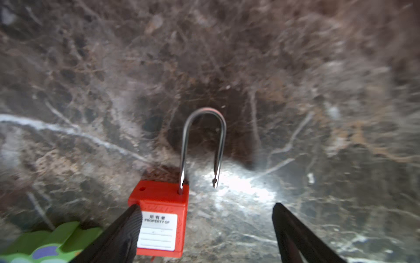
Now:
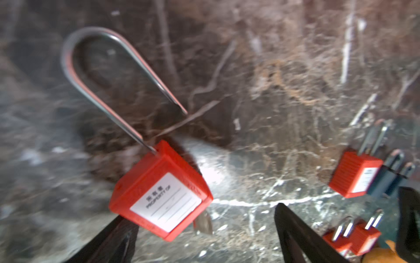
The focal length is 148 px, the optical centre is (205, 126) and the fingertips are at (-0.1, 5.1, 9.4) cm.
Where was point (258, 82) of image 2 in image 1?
[335, 142]
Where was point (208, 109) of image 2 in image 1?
[283, 165]
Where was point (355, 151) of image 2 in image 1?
out of view
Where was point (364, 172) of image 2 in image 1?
out of view
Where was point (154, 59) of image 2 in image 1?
[244, 131]
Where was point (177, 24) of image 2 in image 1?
[264, 106]
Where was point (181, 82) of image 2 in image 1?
[262, 145]
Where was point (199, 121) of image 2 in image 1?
[275, 174]
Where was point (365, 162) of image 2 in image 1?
out of view
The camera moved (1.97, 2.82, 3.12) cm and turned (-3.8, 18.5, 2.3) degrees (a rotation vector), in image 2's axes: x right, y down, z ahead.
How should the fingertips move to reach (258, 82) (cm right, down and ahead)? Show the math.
Match in image 1: (335, 142)
Lens distortion: small, but non-square pixels can throw off triangulation
Depth ≈ 10.2 cm
Right of the camera ≈ 3.7 cm
Down from the camera ≈ -2.8 cm
From the fingertips = (right, down, depth) - fingertips = (3.7, -2.8, 10.2) - (-0.1, 5.1, 9.4) = (3.8, -7.9, 0.8) cm
Between the fingers? no
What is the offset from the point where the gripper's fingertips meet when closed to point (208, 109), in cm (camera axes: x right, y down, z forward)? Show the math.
Match in image 1: (283, 165)
Lens distortion: small, but non-square pixels can throw off triangulation
Depth ≈ 9.6 cm
Right of the camera = (x - centre x) * depth / focal length = (208 - 205) * 9.6 / 148 = 0.2 cm
Down from the camera = (y - centre y) * depth / focal length = (109 - 126) * 9.6 / 148 = -1.1 cm
From the fingertips = (right, down, depth) - fingertips = (0.2, -1.1, 9.6) - (-0.1, 5.1, 9.4) = (0.3, -6.2, 0.2) cm
Between the fingers? no
